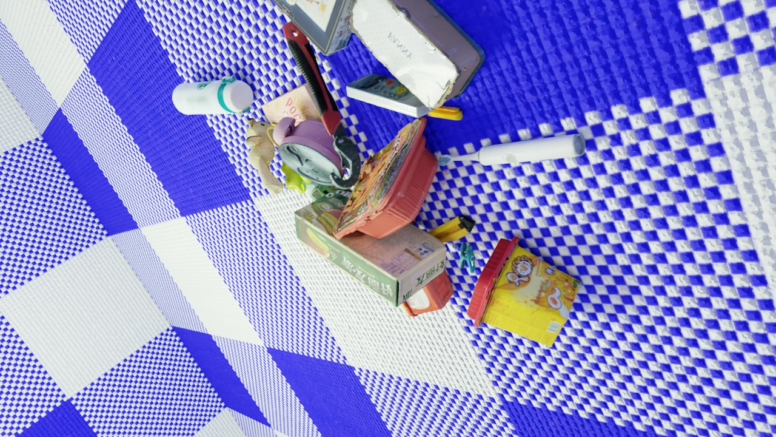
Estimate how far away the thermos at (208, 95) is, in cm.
110.6
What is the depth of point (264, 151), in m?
1.016
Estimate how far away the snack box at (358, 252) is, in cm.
89.5
